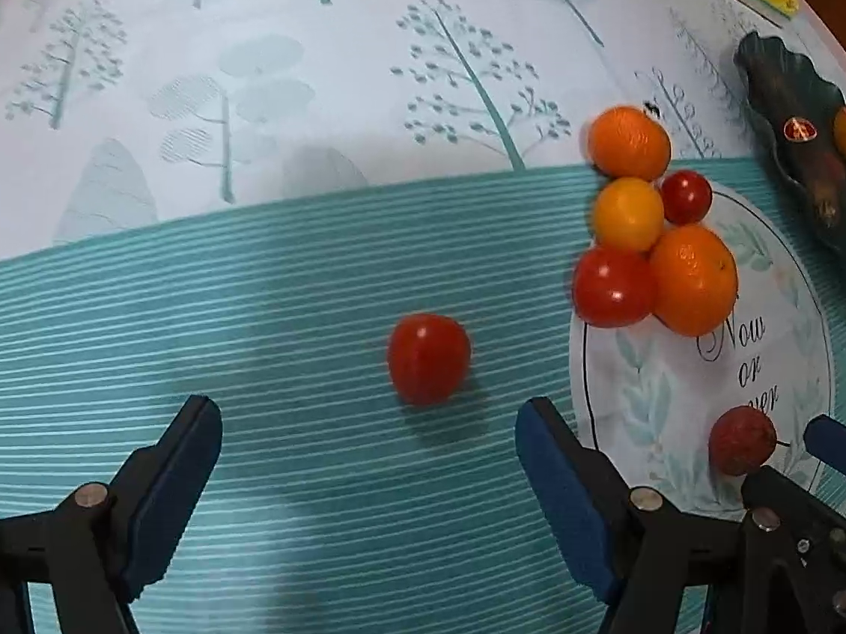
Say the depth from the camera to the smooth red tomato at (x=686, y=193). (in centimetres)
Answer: I'd estimate 16.9 centimetres.
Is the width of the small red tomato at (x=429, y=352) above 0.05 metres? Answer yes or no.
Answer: No
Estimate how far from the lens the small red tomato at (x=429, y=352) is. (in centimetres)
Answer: Roughly 14.0 centimetres.
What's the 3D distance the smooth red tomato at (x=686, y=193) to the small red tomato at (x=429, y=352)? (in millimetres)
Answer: The distance is about 144 millimetres.
